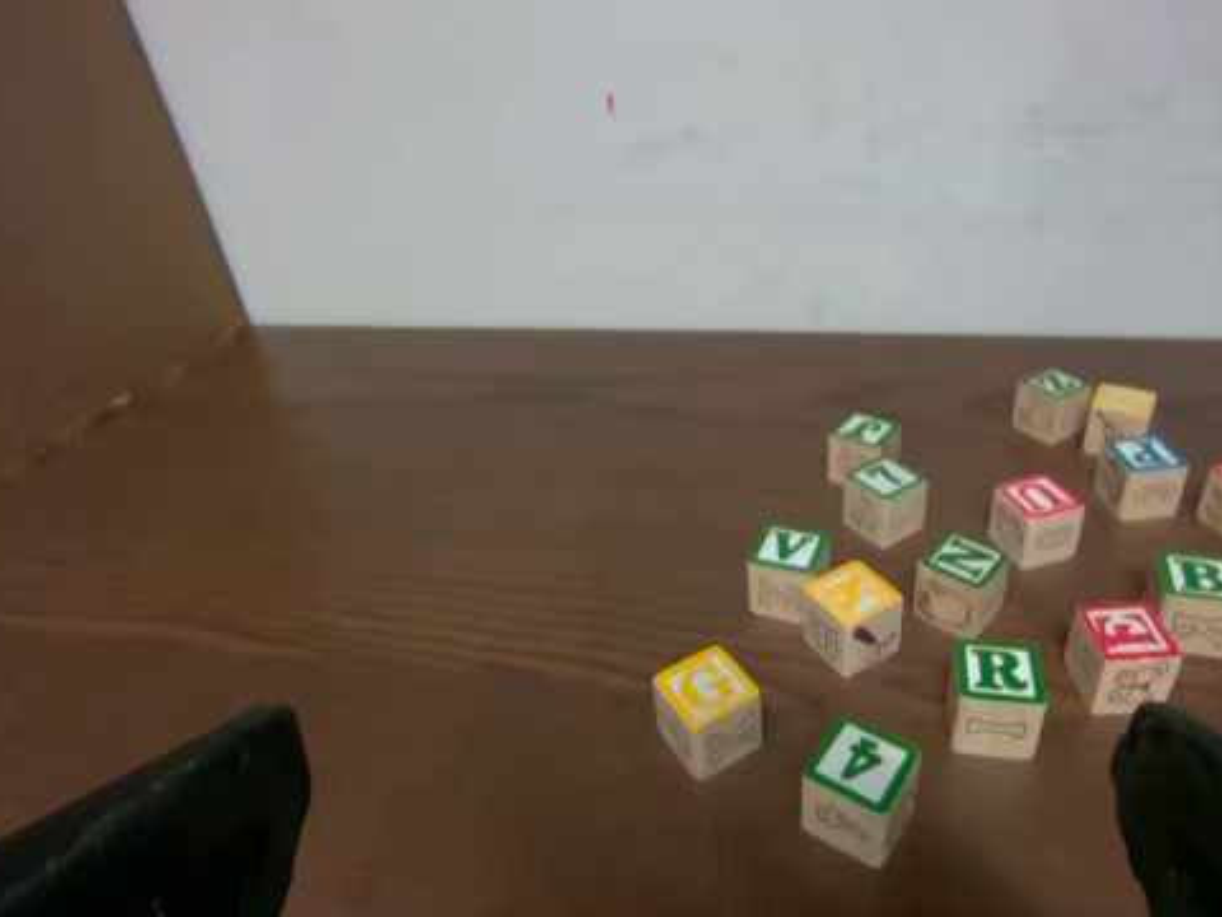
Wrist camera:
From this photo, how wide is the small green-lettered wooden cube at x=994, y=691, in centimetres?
Somewhere near 3.2 centimetres.
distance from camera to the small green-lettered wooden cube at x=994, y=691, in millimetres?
I'd say 293 millimetres.
